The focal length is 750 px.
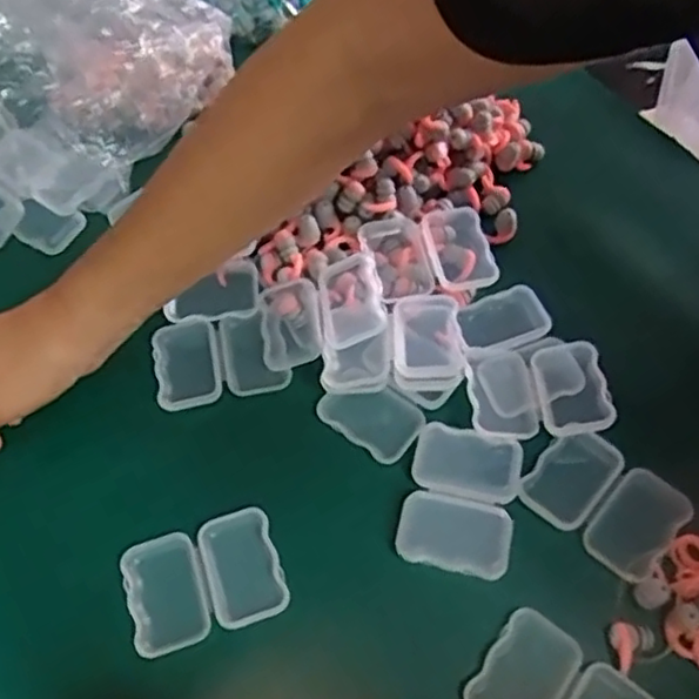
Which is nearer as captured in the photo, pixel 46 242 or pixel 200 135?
pixel 200 135

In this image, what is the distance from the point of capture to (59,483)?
432 mm

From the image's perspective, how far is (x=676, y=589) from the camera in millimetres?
365

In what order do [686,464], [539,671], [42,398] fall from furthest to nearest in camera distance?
[686,464] → [42,398] → [539,671]

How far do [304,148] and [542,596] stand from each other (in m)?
0.256

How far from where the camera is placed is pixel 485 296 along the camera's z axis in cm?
45.8

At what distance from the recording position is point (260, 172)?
1.240 feet

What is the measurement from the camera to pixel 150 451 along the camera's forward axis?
1.482 feet

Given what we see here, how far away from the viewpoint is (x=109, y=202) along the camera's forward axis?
513mm

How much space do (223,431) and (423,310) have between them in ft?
0.469

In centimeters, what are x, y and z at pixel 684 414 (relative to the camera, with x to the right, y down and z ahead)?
(21.3, 4.1, 47.7)

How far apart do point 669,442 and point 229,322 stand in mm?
286

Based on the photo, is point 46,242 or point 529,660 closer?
point 529,660

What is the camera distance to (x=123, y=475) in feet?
1.463

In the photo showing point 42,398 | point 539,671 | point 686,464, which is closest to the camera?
point 539,671

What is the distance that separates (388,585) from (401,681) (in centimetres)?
5.1

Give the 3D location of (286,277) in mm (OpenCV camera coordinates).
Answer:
(-39, -44, 464)

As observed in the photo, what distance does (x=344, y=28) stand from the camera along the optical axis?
1.144 ft

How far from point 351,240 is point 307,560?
0.647ft

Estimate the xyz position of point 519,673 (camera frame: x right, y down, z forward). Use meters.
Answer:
(0.080, 0.152, 0.353)

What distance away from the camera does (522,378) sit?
42.5cm

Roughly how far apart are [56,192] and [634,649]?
42.3 cm

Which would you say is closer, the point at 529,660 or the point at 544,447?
the point at 529,660
